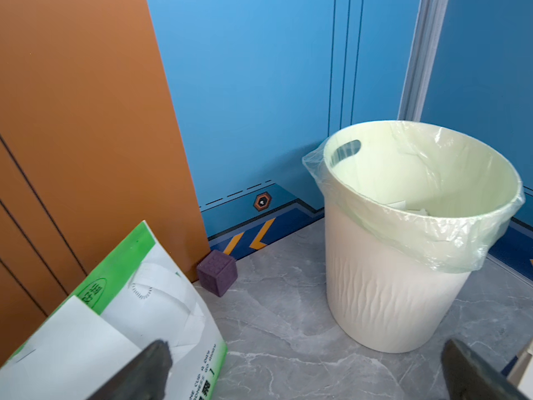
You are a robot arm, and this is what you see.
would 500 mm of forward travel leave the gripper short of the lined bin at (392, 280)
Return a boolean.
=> False
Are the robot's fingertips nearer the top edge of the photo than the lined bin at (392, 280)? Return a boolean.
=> False
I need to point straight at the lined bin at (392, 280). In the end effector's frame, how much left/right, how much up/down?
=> 112 mm to the right, then 173 mm down
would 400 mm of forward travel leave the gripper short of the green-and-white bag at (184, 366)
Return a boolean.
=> False
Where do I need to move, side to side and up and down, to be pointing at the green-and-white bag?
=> 160 mm to the left, then 259 mm down
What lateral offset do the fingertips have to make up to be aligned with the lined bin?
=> 112 mm to the right
